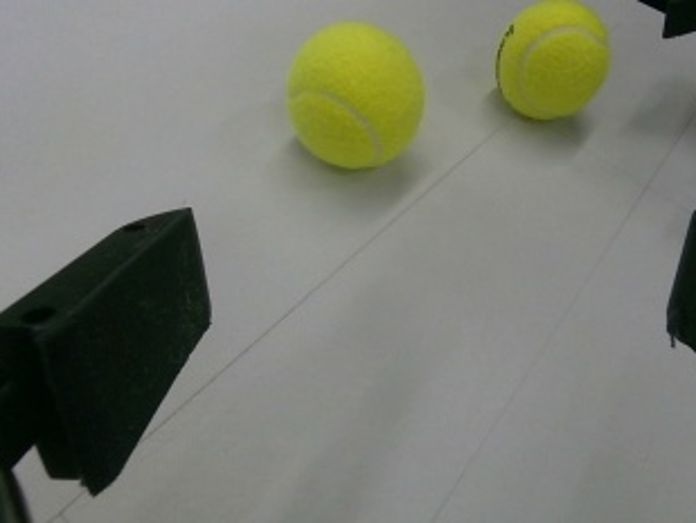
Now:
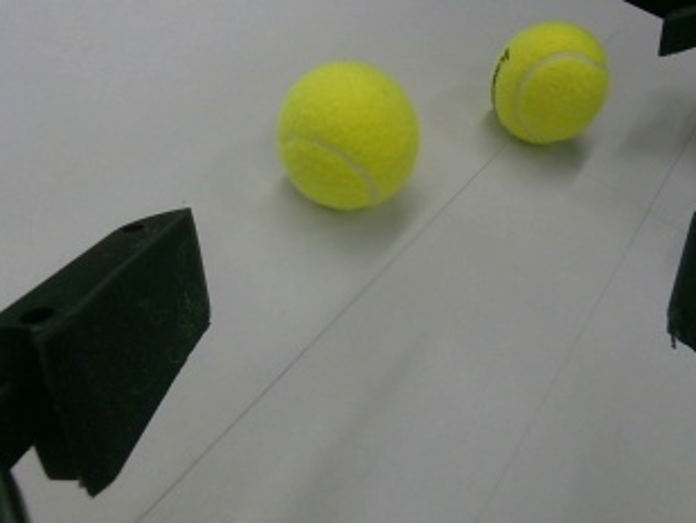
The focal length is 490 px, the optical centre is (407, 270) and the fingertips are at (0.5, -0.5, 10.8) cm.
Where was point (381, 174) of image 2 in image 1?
[386, 130]
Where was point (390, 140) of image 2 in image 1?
[396, 96]
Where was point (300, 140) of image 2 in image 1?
[309, 93]
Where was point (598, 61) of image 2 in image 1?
[599, 37]
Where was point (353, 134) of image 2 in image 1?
[360, 87]
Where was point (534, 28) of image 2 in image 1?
[540, 4]
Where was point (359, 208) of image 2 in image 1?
[363, 168]
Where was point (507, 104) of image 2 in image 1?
[511, 78]
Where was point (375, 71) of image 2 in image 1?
[384, 32]
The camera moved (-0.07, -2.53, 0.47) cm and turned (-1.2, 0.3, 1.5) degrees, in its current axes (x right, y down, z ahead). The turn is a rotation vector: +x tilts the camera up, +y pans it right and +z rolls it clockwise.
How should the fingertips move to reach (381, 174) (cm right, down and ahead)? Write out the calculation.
Same point in image 1: (386, 130)
Lens distortion: small
Without the rotation = (386, 130) rotated by (1.2, -0.3, -1.5) degrees = (379, 119)
Parallax in y = 119 − 174 = -55 px
Pixels from centre = 119 − 270 = -151 px
Depth = (focal length × move down − pixels from centre × move ahead) ÷ parallax = (490 × (-2.53) − (-151) × 0.47) ÷ (-55) = (-1239.7 − (-70.97)) ÷ (-55) = -1168.73 ÷ (-55) = 21.2 cm
Right of the camera = (x − centre x) × depth ÷ focal length = (381 − 407) × 21.2 ÷ 490 = -1.1 cm
Down from the camera = (y − centre y) × depth ÷ focal length = (174 − 270) × 21.2 ÷ 490 = -4.2 cm
From the fingertips = (right, down, depth) − fingertips = (-1.1, -4.2, 21.2) − (0.5, -0.5, 10.8) = (-1.6, -3.7, 10.4) cm
If I closed now, would that point be between the fingertips? no
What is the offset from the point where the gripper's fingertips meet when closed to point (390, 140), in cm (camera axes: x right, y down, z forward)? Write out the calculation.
Same point in image 1: (396, 96)
Lens distortion: small
Without the rotation = (396, 96) rotated by (1.2, -0.3, -1.5) degrees = (389, 85)
Parallax in y = 85 − 140 = -55 px
Pixels from centre = 85 − 270 = -185 px
Depth = (focal length × move down − pixels from centre × move ahead) ÷ parallax = (490 × (-2.53) − (-185) × 0.47) ÷ (-55) = (-1239.7 − (-86.95)) ÷ (-55) = -1152.75 ÷ (-55) = 21.0 cm
Right of the camera = (x − centre x) × depth ÷ focal length = (390 − 407) × 21.0 ÷ 490 = -0.7 cm
Down from the camera = (y − centre y) × depth ÷ focal length = (140 − 270) × 21.0 ÷ 490 = -5.6 cm
From the fingertips = (right, down, depth) − fingertips = (-0.7, -5.6, 21.0) − (0.5, -0.5, 10.8) = (-1.2, -5.1, 10.2) cm
If I closed now, would that point be between the fingertips? no
